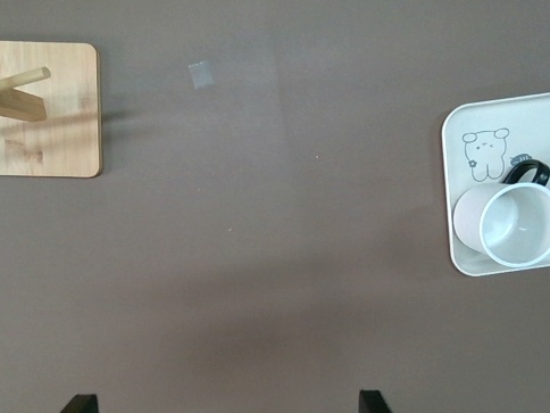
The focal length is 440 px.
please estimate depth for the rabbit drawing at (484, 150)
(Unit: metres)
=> about 0.570m
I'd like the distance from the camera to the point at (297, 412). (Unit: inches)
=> about 23.1in
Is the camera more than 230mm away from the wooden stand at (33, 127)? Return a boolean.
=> true
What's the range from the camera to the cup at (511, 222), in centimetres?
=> about 58.1cm
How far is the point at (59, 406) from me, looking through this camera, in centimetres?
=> about 57.3cm
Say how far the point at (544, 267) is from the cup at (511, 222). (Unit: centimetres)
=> about 7.8cm
